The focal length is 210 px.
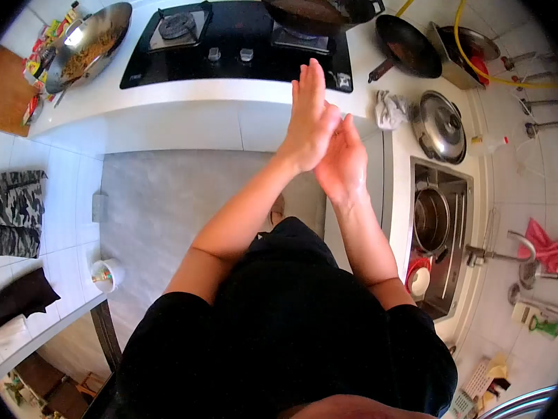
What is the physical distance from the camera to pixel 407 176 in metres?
0.592

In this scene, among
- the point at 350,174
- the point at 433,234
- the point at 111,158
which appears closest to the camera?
the point at 350,174

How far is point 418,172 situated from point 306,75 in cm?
68.4

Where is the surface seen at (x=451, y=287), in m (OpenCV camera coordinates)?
(0.777, 0.339, 0.677)

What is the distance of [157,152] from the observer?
1.222m

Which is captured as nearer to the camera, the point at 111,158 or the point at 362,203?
the point at 362,203

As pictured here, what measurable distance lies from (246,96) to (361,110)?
343 millimetres

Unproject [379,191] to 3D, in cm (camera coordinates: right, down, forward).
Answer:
(34.3, -6.3, 67.3)

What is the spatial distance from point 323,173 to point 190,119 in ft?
3.537

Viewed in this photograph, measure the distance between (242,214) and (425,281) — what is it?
919mm

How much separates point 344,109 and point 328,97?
2.31 inches

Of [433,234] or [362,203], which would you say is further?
[433,234]

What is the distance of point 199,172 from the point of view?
48.96 inches

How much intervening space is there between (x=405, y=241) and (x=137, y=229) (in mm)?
1505

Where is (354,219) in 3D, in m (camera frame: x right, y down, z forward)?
(0.109, 0.014, 0.294)

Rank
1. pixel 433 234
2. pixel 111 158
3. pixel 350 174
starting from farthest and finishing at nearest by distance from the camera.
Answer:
pixel 111 158 > pixel 433 234 > pixel 350 174

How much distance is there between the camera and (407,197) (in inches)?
23.30

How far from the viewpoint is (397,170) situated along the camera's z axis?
58.7 cm

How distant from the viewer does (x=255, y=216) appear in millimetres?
321

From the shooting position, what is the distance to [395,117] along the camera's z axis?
53.9cm

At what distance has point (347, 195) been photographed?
11.04 inches

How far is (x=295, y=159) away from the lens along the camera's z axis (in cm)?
26.1
